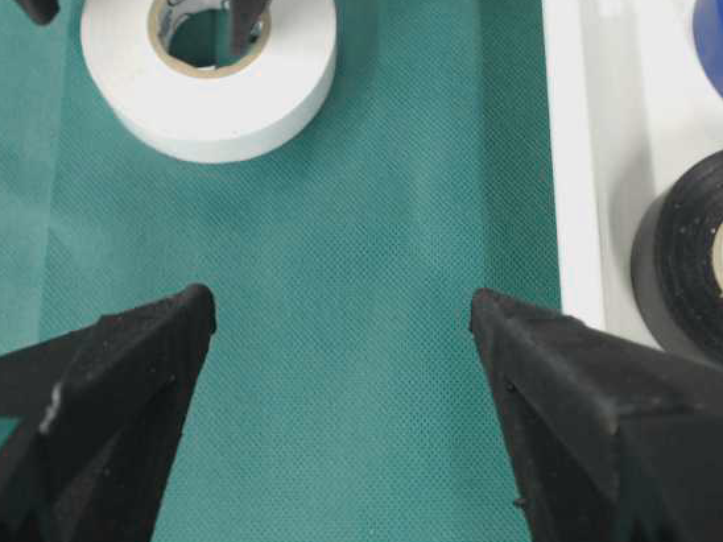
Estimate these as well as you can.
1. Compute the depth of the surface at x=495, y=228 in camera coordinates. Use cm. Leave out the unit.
26
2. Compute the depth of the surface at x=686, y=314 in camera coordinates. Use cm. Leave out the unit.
24
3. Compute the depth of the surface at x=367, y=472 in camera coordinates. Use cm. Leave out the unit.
24
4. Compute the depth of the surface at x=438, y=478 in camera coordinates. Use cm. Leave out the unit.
24
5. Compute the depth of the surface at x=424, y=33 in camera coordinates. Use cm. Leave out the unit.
28
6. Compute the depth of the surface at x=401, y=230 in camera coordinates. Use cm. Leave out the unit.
26
